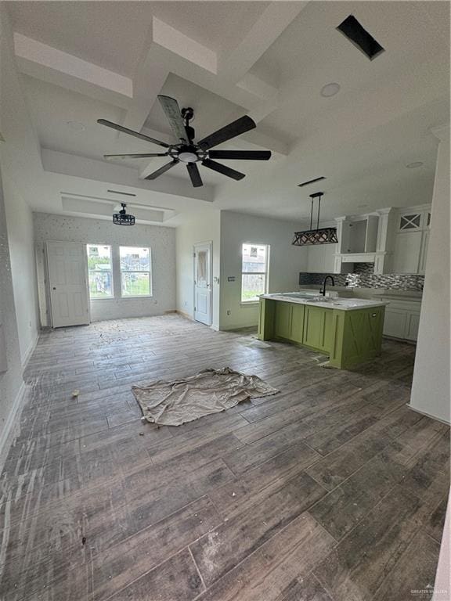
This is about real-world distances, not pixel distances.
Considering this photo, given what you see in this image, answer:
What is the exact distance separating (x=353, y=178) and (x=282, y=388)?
305 cm

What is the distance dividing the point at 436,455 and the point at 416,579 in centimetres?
107

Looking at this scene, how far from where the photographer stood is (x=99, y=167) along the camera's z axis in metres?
3.51

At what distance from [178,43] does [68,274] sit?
5454 millimetres

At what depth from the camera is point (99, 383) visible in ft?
9.71

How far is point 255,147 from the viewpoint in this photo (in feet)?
8.94

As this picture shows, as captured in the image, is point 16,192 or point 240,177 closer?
point 240,177

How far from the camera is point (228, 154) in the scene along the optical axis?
218cm

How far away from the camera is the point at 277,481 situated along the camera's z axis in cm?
163

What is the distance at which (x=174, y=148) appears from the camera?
2.14m

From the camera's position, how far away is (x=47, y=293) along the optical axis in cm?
555

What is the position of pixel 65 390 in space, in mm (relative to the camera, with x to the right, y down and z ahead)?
(-1860, 1041, 2781)

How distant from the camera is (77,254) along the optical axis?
226 inches

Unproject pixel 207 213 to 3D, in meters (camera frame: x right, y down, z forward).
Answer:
(-0.40, -2.00, 5.48)

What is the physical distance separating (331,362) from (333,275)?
12.5ft

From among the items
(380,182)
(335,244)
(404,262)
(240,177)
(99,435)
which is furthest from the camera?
(335,244)

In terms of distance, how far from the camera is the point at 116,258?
6387mm

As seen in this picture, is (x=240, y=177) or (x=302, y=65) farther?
(x=240, y=177)

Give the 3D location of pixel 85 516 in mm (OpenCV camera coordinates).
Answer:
(-811, 1252, 1390)

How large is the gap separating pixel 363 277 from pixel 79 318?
7.10 meters

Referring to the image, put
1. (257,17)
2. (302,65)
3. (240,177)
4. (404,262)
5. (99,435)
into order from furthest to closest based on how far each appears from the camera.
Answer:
(404,262) > (240,177) > (99,435) > (302,65) > (257,17)

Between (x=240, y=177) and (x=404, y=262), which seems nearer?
(x=240, y=177)

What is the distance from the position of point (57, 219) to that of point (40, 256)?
3.09 ft
